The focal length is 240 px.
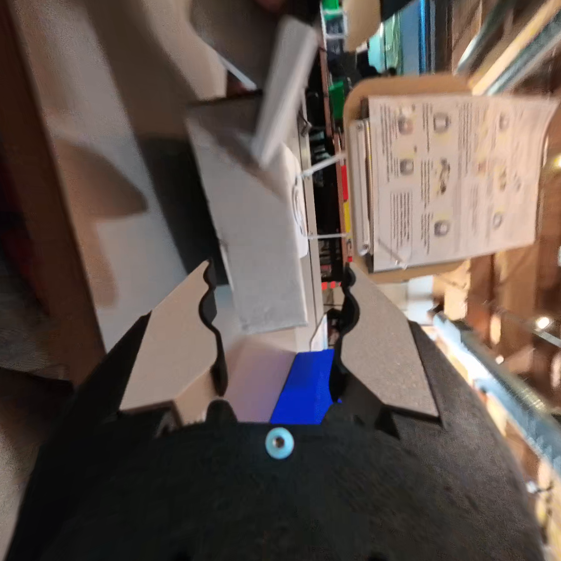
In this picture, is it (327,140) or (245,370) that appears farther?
(327,140)

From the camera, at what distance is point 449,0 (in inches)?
182.22

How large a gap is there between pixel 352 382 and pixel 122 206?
0.479 feet

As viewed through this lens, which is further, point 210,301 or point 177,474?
point 210,301

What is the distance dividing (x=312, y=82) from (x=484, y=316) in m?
5.334

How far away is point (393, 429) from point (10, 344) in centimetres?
18.6

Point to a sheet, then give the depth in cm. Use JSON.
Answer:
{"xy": [440, 182], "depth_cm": 42.1}

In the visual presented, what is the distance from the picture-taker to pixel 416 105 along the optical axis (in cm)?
39.1

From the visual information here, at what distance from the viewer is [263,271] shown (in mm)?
169

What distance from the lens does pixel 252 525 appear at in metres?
0.040

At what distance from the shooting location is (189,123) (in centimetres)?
13.6

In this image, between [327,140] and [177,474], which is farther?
[327,140]

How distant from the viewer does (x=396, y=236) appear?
426 millimetres

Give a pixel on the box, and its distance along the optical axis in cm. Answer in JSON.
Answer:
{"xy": [258, 242], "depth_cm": 16.1}

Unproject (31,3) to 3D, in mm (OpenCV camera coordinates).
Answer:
(-105, -117, 99)

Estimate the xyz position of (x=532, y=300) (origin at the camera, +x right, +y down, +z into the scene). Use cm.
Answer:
(389.2, 30.9, 363.5)

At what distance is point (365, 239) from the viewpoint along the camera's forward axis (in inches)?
16.00

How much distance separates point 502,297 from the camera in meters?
3.853

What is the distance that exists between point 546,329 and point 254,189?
5.037 meters
